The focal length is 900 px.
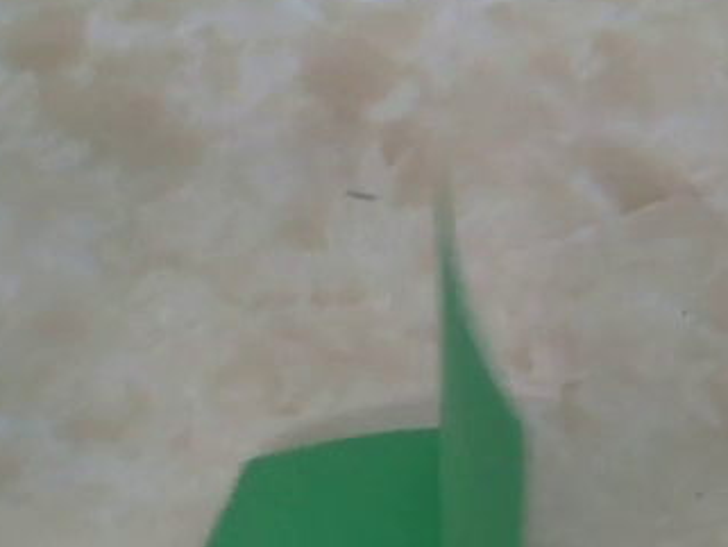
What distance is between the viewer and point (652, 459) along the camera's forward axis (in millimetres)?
300

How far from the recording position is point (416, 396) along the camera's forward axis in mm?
321

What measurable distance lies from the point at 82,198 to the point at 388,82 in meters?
0.130

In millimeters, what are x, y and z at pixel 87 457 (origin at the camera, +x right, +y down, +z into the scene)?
(-96, 65, 324)

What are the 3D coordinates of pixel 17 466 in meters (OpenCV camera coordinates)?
(-0.120, 0.068, 0.325)

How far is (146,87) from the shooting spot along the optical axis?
0.393 m

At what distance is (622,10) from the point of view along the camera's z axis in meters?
0.387

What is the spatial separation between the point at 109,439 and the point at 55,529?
3.5cm

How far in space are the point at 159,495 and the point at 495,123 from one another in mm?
193

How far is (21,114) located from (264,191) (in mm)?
108

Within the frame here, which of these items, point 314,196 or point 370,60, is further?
point 370,60

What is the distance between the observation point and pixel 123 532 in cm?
31.0

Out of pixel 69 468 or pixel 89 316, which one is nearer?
pixel 69 468

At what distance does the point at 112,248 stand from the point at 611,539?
8.51 inches

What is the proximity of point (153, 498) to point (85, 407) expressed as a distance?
0.043m

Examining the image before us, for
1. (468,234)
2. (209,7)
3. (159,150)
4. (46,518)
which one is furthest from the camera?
(209,7)

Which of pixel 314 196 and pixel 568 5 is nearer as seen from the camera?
pixel 314 196

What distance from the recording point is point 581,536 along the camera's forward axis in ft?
0.956

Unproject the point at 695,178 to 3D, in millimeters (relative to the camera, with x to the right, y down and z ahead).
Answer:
(132, -39, 348)

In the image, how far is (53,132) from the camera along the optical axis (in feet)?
1.271

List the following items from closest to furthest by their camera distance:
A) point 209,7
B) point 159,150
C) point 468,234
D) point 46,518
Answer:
point 46,518
point 468,234
point 159,150
point 209,7

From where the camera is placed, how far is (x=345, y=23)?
0.398 meters

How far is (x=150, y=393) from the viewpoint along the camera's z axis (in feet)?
1.089
